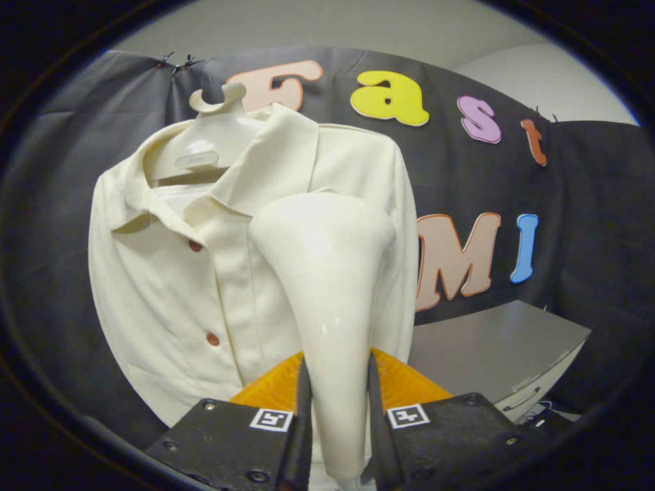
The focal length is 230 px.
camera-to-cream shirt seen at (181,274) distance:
173 millimetres.
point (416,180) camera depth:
556 millimetres.
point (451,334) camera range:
431 millimetres.
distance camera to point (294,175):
187 millimetres.
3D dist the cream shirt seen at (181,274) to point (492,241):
790 millimetres.
